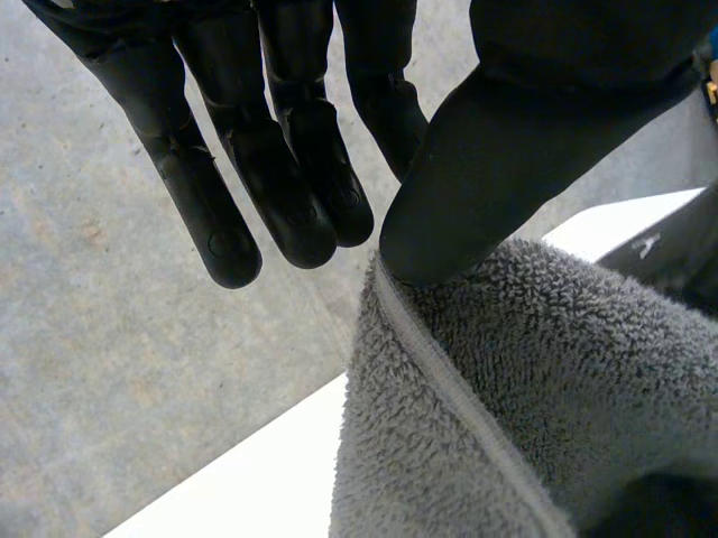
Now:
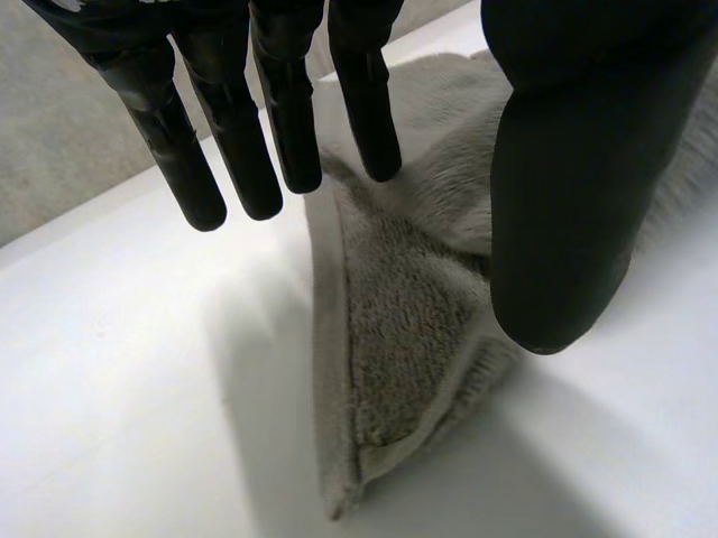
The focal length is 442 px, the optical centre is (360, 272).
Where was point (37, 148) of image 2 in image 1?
[106, 468]
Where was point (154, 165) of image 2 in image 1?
[202, 467]
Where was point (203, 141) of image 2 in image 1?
[245, 442]
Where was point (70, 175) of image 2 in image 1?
[129, 487]
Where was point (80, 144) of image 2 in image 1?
[141, 458]
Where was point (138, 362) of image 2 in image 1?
out of view
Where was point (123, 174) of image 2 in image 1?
[175, 479]
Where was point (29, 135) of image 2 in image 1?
[102, 457]
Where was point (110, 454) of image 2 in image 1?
out of view
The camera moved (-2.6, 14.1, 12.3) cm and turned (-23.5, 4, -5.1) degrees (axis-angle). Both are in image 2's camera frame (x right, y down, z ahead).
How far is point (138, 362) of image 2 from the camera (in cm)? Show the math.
Match in image 1: out of view, so can't triangulate
Depth ≈ 22.1 cm
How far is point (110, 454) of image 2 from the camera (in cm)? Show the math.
Match in image 1: out of view, so can't triangulate
Depth ≈ 18.3 cm
